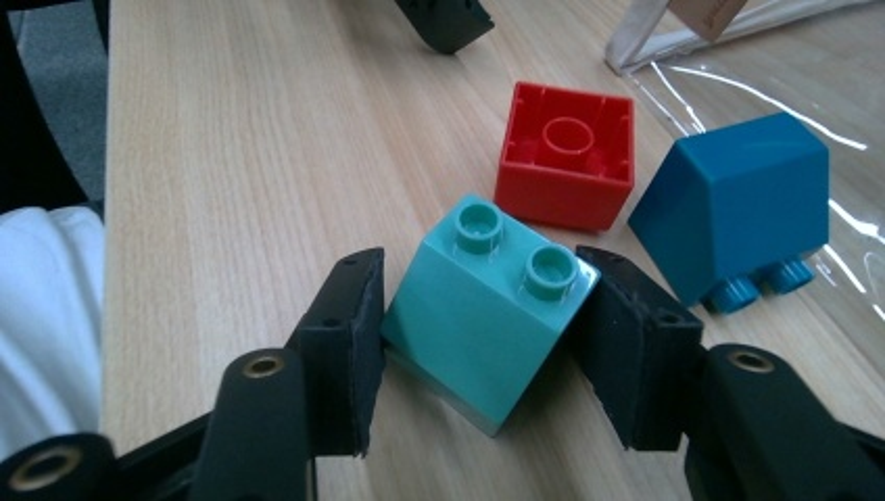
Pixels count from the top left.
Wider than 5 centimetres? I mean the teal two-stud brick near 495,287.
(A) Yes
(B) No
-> B
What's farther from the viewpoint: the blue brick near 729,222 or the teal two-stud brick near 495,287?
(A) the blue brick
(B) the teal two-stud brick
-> A
